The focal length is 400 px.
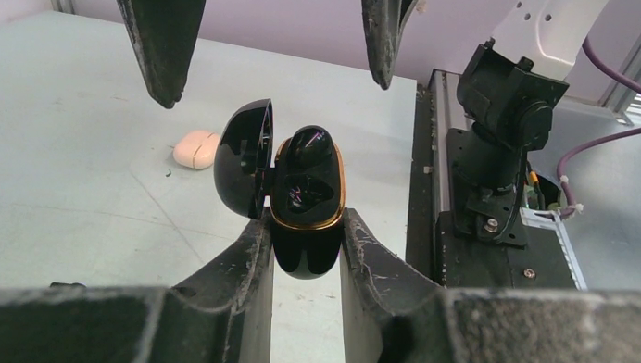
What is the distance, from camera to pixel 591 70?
0.648 metres

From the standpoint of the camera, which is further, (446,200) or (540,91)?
(446,200)

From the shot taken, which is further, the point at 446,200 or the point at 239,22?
the point at 239,22

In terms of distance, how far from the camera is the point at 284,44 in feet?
2.368

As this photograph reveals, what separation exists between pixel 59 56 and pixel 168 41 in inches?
22.38

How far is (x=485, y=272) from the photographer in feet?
1.166

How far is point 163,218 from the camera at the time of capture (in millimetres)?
367

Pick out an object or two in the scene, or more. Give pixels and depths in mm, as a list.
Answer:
- seated bud [307, 141]: 134 mm
- table [35, 130]: 447 mm
- pink case [197, 149]: 418 mm
- lid [245, 156]: 114 mm
- black charging case [305, 198]: 120 mm

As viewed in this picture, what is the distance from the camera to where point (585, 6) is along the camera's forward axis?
31.0 cm

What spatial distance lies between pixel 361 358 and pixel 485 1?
67.3cm

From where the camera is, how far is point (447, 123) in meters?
0.558

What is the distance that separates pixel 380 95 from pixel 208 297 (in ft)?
1.875

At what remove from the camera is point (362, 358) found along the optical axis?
0.081 meters

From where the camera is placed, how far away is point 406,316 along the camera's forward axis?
4.5cm

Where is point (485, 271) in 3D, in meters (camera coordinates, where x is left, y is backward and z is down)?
(-0.147, -0.357, 0.080)

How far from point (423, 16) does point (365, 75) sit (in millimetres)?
137

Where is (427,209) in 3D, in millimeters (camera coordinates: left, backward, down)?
(-115, -432, 30)

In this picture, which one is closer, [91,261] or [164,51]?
[164,51]
